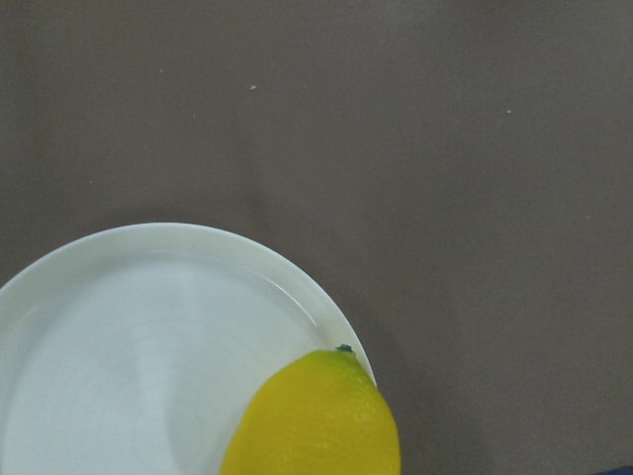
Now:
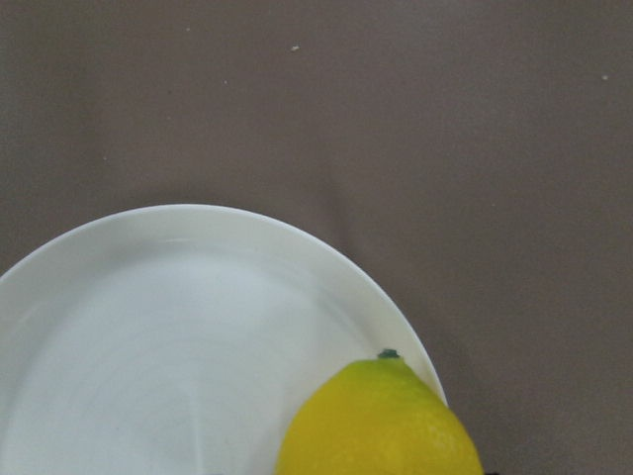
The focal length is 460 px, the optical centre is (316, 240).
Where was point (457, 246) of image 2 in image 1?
[388, 253]
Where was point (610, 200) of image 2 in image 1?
[512, 213]
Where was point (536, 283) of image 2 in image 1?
[452, 282]
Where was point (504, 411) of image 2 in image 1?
[427, 386]
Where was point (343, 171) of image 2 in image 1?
[294, 191]
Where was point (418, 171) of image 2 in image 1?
[356, 191]
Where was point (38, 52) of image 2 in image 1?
[29, 90]
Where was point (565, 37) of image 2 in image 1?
[477, 77]
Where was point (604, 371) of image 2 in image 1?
[507, 352]
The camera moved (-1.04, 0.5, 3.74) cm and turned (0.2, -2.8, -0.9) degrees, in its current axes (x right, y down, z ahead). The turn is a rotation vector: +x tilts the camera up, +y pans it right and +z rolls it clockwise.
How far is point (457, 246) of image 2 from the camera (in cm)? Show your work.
Match in image 1: (388, 253)
Lens distortion: small
Without the rotation = (388, 253) rotated by (-0.2, 2.8, 0.9) degrees = (411, 256)
Shift in x = 411 − 457 = -46 px
Pixels from centre = 411 − 316 = 95 px
Depth = (focal length × move right − pixels from centre × move ahead) ÷ shift = (460 × (-1.04) − 95 × 3.74) ÷ (-46) = (-478.4 − 355.3) ÷ (-46) = -833.7 ÷ (-46) = 18.1 cm
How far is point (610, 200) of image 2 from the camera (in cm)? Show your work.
Match in image 1: (512, 213)
Lens distortion: small
Without the rotation = (512, 213) rotated by (-0.2, 2.8, 0.9) degrees = (540, 217)
Shift in x = 540 − 610 = -70 px
Pixels from centre = 540 − 316 = 224 px
Depth = (focal length × move right − pixels from centre × move ahead) ÷ shift = (460 × (-1.04) − 224 × 3.74) ÷ (-70) = (-478.4 − 837.76) ÷ (-70) = -1316.16 ÷ (-70) = 18.8 cm
